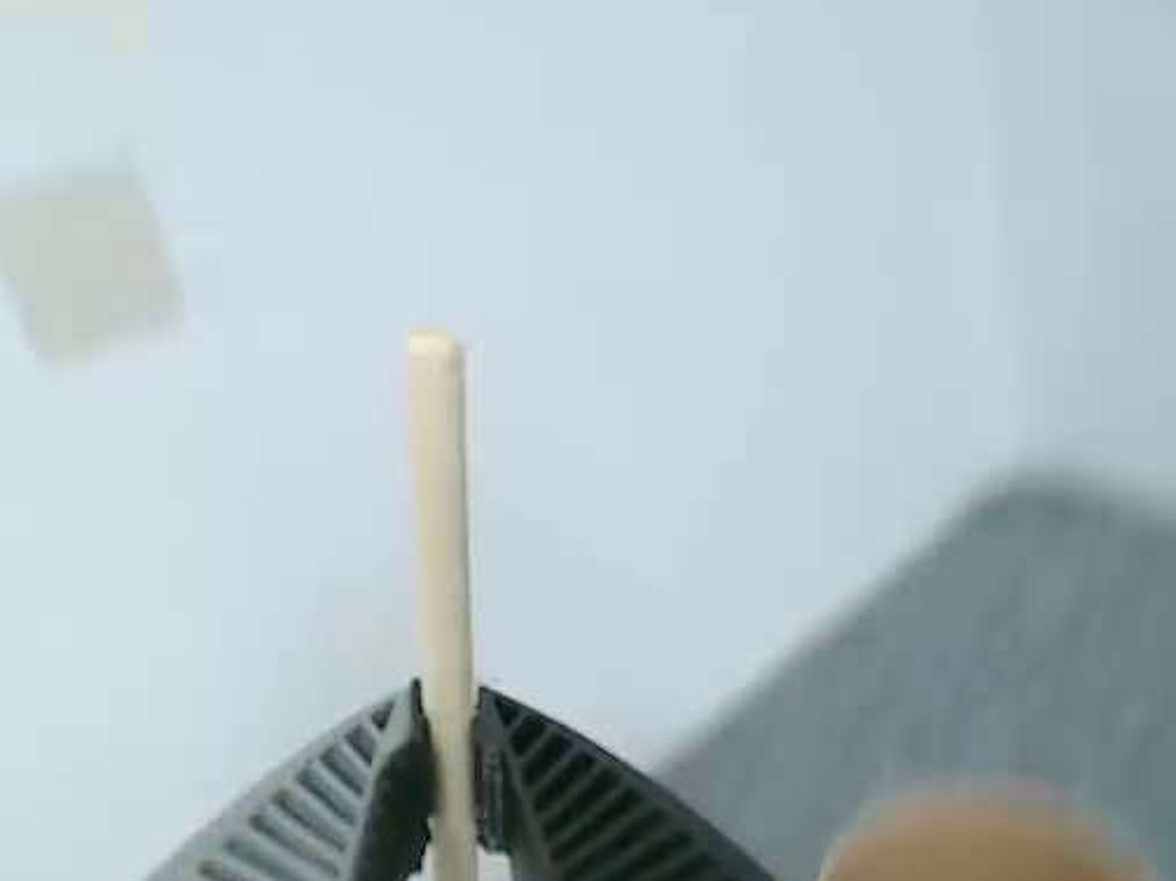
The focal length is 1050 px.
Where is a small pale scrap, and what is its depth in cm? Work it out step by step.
Location: (78, 239)
Edges: (7, 287), (160, 236)
Size in pixels = sqrt((160 - 7)^2 + (287 - 236)^2) = 161 px
Actual size: about 5.5 cm
Depth = focal length * actual size / size in pixels = 1050 * 5.5 / 161 = 35.9 cm
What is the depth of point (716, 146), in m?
0.53
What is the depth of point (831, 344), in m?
0.62
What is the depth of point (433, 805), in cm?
13.0
